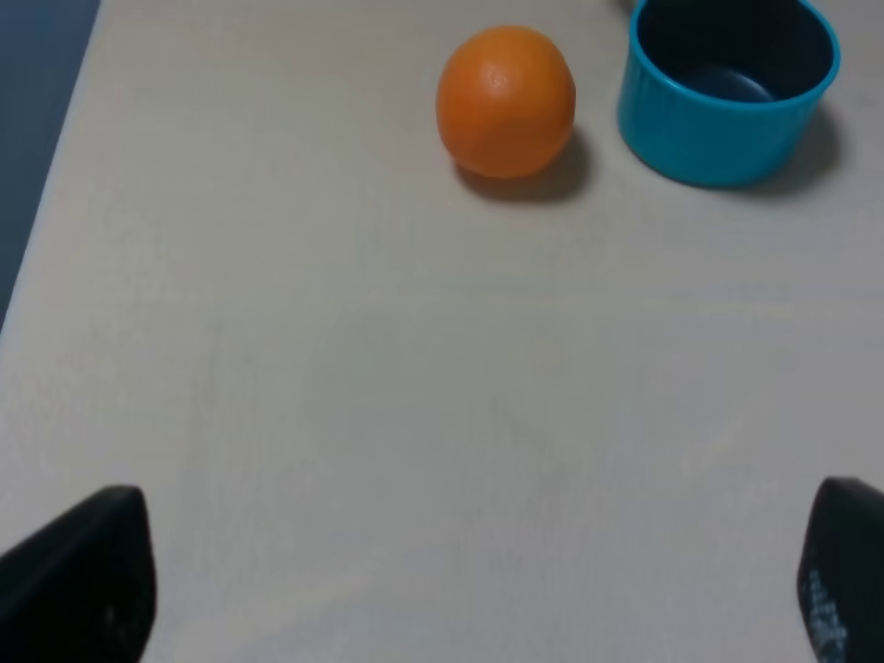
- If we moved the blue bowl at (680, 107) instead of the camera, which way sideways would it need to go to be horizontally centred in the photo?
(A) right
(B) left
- B
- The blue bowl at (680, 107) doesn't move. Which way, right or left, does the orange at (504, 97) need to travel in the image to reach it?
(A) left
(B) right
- B
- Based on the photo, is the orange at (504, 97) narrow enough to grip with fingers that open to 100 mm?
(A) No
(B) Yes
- B
